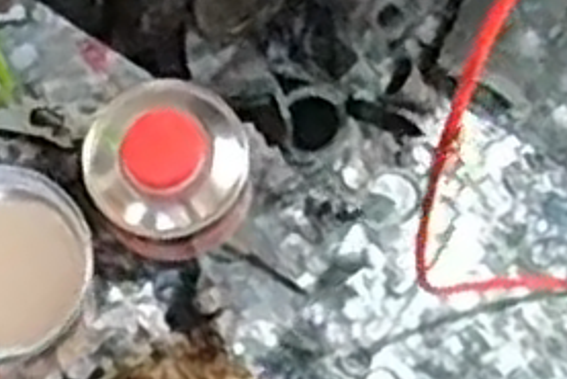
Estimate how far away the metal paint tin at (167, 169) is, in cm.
79.7
